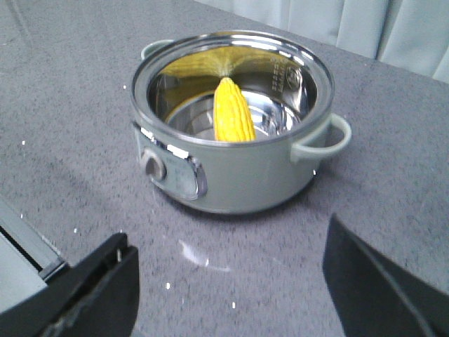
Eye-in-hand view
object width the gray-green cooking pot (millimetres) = 211
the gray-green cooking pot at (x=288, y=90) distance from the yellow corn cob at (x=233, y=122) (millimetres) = 116
